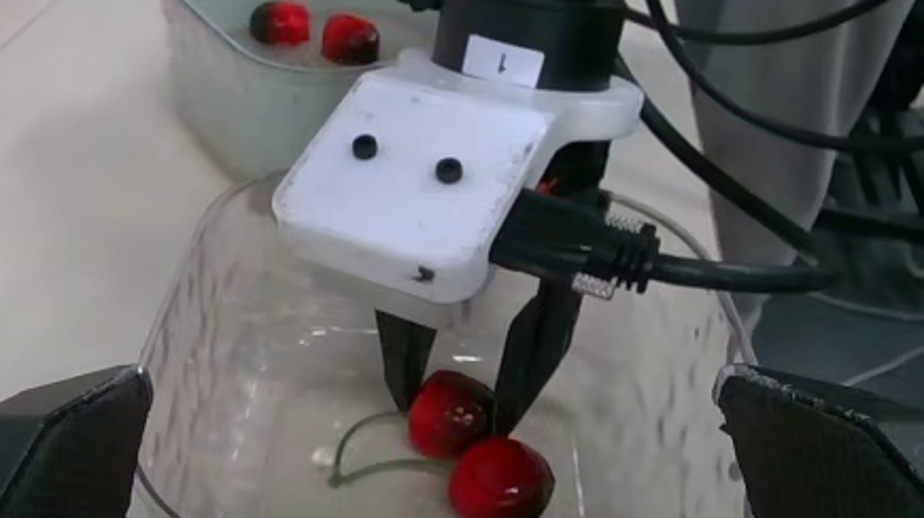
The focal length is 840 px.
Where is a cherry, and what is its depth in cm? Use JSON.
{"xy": [451, 412], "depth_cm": 27.1}
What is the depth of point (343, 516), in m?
0.26
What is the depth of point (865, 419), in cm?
7.5
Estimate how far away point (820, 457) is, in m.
0.08
